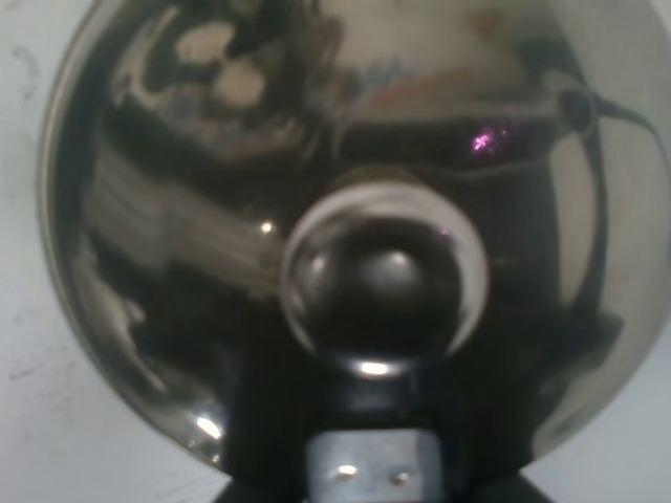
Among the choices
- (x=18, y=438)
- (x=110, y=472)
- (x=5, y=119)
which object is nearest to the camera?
(x=5, y=119)

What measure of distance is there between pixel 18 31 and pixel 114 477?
0.769ft

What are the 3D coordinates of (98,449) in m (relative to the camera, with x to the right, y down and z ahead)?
(-0.109, 0.090, 0.294)

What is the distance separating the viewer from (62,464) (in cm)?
28.9

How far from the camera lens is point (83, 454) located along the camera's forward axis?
0.291m

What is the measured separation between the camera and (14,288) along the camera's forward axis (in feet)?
0.678

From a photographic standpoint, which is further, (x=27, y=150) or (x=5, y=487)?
(x=5, y=487)

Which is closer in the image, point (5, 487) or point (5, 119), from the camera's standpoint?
point (5, 119)

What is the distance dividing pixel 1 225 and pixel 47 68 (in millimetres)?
52

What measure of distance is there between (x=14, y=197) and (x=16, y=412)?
0.347ft

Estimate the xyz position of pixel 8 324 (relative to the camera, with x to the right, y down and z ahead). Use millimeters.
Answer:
(-110, 24, 216)

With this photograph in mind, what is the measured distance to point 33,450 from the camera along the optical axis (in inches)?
10.67

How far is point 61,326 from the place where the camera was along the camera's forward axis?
0.752ft

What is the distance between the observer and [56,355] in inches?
9.36

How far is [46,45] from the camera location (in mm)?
159

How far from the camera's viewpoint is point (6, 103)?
0.163 metres

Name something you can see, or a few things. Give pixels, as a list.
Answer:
- stainless steel teapot (316,241)
